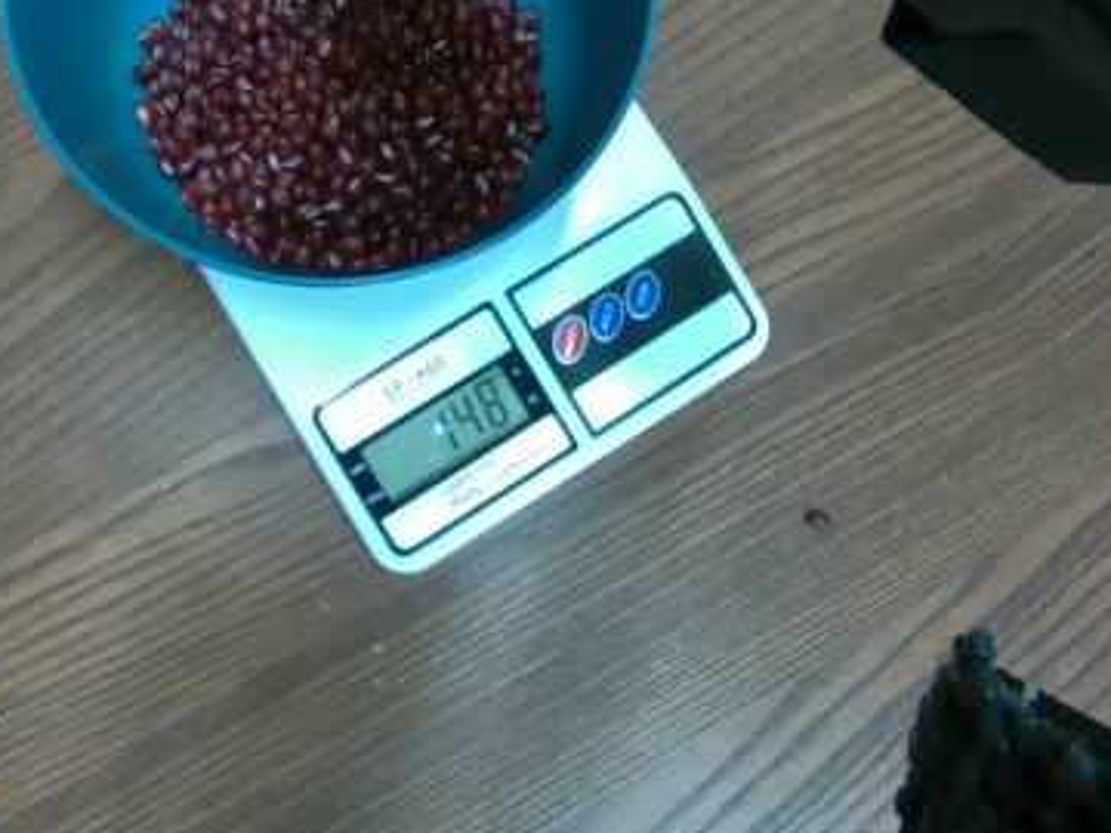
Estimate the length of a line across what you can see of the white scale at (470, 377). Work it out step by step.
True span ≈ 15.0 cm
Edges: (300, 430), (696, 196)
Apparent span = √((696 − 300)² + (430 − 196)²) = 460 px
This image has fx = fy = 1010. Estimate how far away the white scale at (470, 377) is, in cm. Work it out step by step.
Depth = focal length × true span / apparent span = 1010 × 15.0 / 460 = 32.9 cm
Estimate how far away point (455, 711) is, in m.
0.325
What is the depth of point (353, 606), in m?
0.328
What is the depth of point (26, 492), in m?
0.328
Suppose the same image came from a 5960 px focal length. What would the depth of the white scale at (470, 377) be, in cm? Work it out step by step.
Depth = focal length × true span / apparent span = 5960 × 15.0 / 460 = 194.3 cm
